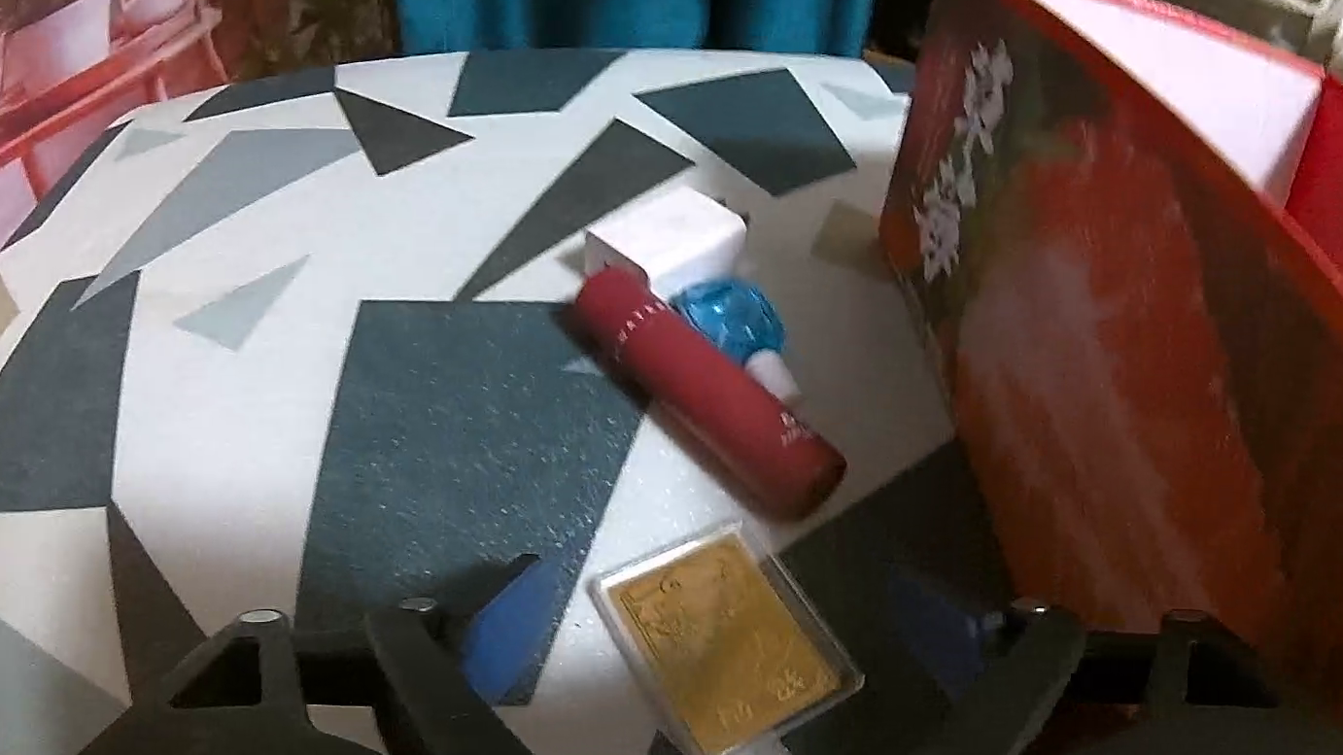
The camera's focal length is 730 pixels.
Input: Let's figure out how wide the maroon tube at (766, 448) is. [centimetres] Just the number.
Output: 2.3
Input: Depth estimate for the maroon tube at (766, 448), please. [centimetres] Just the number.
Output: 19.1
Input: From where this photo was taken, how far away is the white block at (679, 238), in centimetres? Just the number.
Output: 24.4
